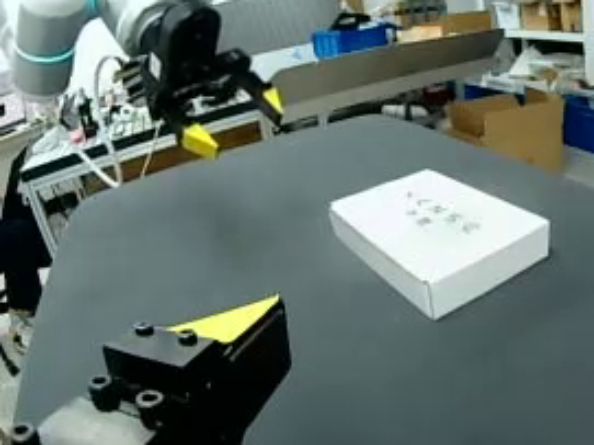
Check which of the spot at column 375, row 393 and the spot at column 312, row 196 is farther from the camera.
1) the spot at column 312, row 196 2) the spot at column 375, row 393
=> 1) the spot at column 312, row 196
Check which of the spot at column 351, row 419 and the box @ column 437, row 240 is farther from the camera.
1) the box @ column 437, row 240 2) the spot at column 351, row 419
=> 1) the box @ column 437, row 240
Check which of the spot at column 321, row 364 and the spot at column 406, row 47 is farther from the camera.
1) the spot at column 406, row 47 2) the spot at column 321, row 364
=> 1) the spot at column 406, row 47
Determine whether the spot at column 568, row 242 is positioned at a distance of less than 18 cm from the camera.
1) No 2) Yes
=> 1) No
